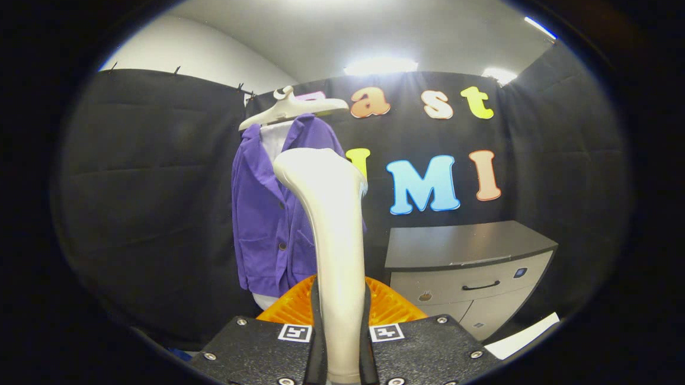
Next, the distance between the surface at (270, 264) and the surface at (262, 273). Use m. 0.051 meters.
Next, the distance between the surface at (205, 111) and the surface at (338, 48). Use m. 2.249 meters.
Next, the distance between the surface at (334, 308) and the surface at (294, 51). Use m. 3.245 meters.
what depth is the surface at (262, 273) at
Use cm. 48.9 centimeters.
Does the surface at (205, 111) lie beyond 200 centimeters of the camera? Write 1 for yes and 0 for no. 0
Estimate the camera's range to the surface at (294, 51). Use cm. 206.6 centimeters.
